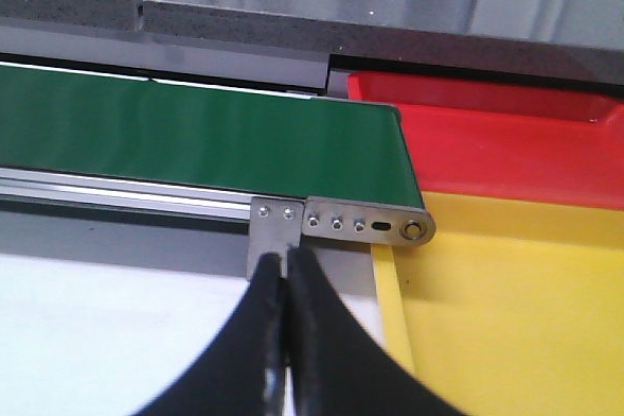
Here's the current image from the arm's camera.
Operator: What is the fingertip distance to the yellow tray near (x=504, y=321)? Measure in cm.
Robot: 27.4 cm away.
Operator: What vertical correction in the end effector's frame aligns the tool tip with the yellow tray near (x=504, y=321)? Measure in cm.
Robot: It's 15.1 cm down.
